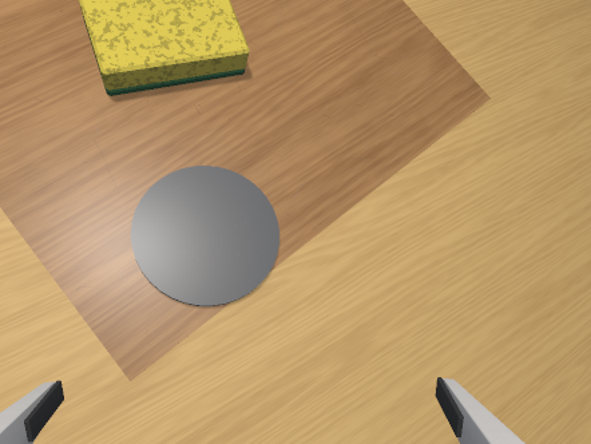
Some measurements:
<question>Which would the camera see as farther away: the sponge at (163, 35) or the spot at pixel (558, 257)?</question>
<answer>The spot at pixel (558, 257)</answer>
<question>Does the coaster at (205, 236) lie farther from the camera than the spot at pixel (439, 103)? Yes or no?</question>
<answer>No</answer>
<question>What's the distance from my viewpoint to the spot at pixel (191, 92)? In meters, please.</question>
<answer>0.325 meters</answer>
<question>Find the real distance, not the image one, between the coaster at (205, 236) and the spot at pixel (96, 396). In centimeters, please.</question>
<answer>11.3 centimeters</answer>
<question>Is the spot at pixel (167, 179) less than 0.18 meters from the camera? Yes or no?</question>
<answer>No</answer>
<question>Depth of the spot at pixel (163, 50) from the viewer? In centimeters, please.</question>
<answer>29.9 centimeters</answer>
